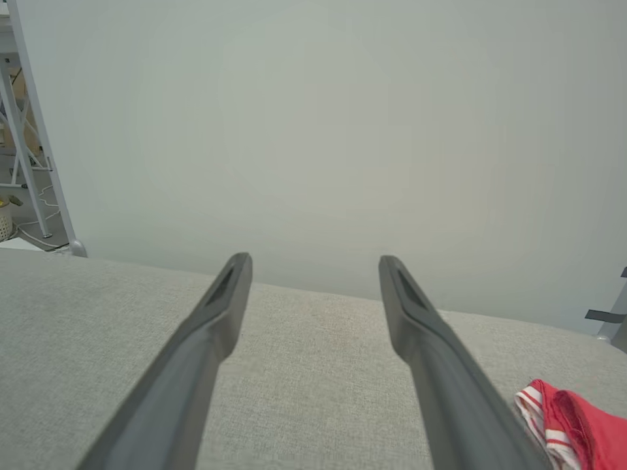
From the lens, the garment located at 599,434 is about 22.9 cm away.
Between the spot at pixel 218,202 and the spot at pixel 245,424, the one more in the foreground is the spot at pixel 245,424.
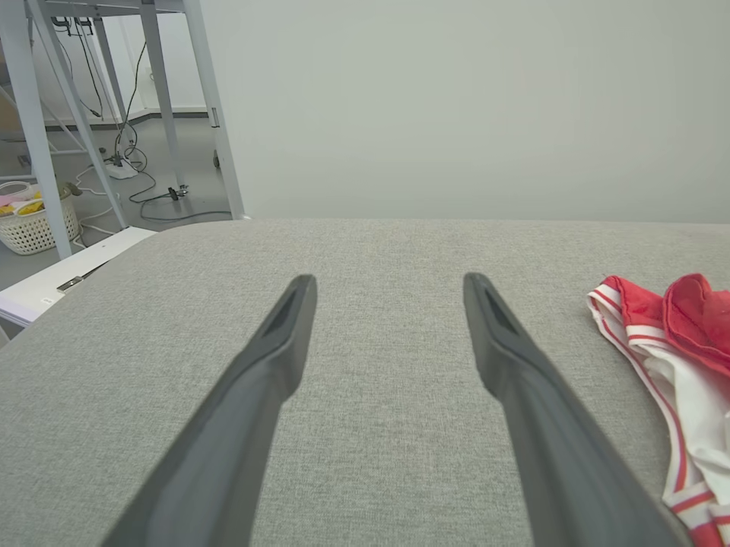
From the lens, the laundry basket located at 33,225 is about 117.8 cm away.
Between the spot at pixel 404,58 and the spot at pixel 496,424, the one more in the foreground is the spot at pixel 496,424.
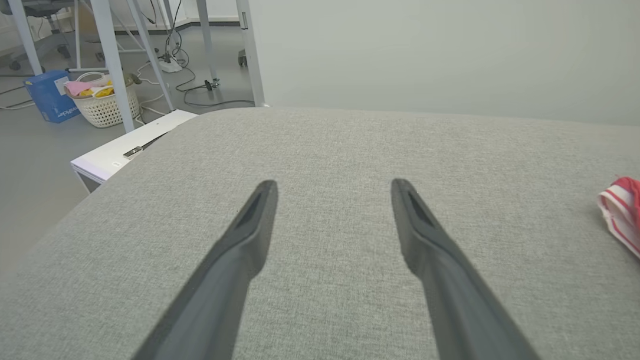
From the lens, the blue box located at 49,92 is about 127.4 cm away.
Between the spot at pixel 436,121 and the laundry basket located at 104,99, the one more in the foreground is the spot at pixel 436,121.
